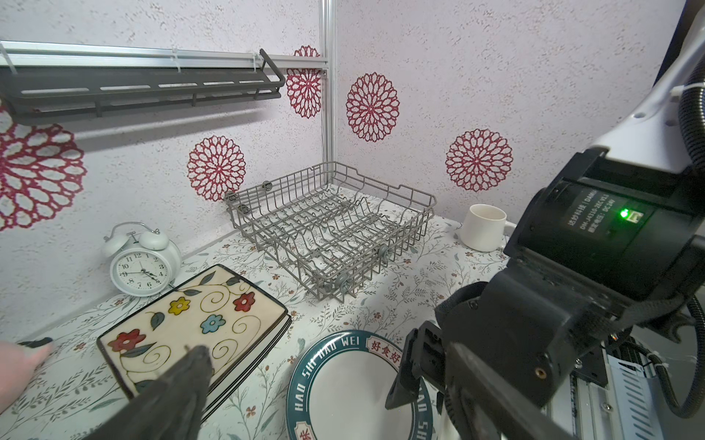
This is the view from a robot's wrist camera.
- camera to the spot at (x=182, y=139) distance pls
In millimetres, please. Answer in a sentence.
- The distance between the lens and the spot at (x=182, y=139) is 596 mm.
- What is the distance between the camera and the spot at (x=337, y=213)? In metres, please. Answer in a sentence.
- From the viewpoint of this photo, the spot at (x=337, y=213) is 0.799 m away.
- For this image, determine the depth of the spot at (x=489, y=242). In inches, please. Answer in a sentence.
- From where the picture was taken, the spot at (x=489, y=242) is about 24.4 in away.
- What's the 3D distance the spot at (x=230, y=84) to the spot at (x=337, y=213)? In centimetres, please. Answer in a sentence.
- Going straight from the spot at (x=230, y=84) to the spot at (x=337, y=213) covers 43.8 cm.
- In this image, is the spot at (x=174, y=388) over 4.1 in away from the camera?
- no
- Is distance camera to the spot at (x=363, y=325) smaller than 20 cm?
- no
